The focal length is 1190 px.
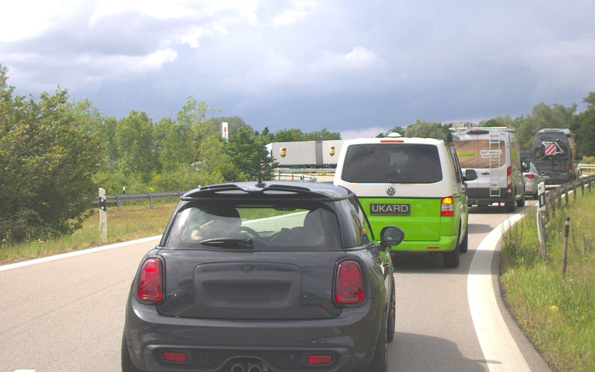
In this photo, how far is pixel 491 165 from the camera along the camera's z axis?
115 feet

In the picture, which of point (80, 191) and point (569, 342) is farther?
point (80, 191)

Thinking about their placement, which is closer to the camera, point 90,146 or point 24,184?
point 24,184

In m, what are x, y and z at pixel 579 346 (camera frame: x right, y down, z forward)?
(2.36, 1.34, 9.95)

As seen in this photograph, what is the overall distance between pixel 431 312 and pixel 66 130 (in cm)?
2245

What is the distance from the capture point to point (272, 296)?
286 inches

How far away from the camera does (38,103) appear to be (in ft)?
110

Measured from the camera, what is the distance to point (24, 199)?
30687 millimetres

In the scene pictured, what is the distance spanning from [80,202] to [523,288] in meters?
19.0

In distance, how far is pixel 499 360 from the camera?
9.41m

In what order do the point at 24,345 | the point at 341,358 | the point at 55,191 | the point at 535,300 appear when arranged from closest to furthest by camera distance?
the point at 341,358 < the point at 24,345 < the point at 535,300 < the point at 55,191

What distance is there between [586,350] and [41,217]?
23.6 m

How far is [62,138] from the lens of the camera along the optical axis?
3323 cm

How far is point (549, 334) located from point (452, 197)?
18.9 feet

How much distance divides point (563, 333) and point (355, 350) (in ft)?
13.7

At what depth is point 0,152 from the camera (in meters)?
29.7

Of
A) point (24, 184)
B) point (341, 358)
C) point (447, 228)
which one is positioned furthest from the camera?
point (24, 184)

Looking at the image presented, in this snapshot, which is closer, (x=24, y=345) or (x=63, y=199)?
(x=24, y=345)

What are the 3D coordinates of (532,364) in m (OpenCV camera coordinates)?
(1.83, 1.38, 9.25)

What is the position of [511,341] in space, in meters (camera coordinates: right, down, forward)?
(1.89, 1.36, 10.50)

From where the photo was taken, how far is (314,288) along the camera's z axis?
7.24 metres

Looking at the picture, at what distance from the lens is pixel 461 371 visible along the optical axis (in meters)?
8.93

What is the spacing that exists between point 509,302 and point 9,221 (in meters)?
20.0
